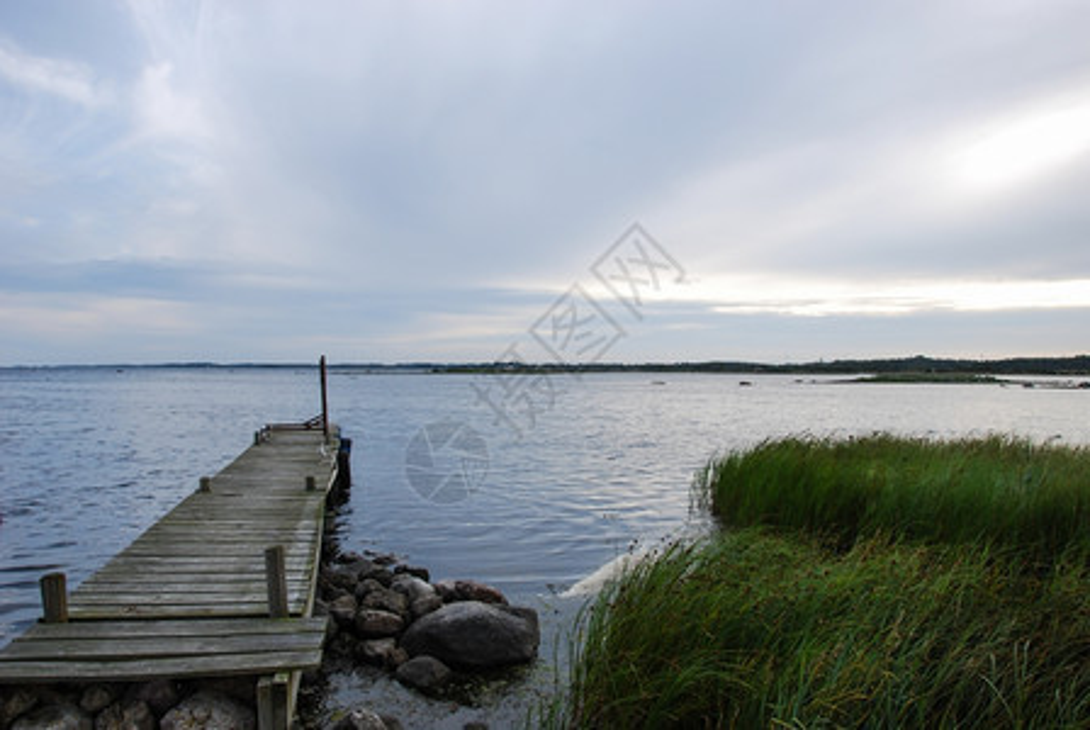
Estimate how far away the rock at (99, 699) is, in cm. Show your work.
Edge pixels: (83, 709), (117, 685)
Actual span ≈ 30.9 cm
Apparent span = √((117 − 83)² + (709 − 685)²) = 42 px
Focal length ≈ 620 px
Depth = focal length × actual span ÷ apparent span = 620 × 30.9 ÷ 42 = 456.1 cm
